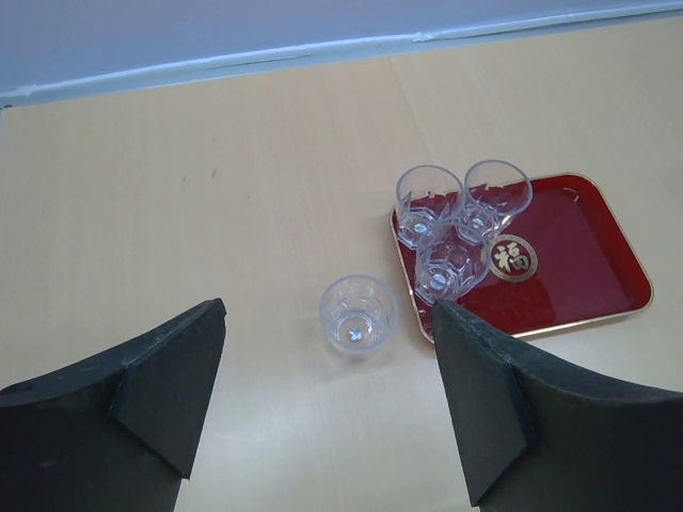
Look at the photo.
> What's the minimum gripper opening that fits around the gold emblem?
4.8 cm
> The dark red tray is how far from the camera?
42.8 cm
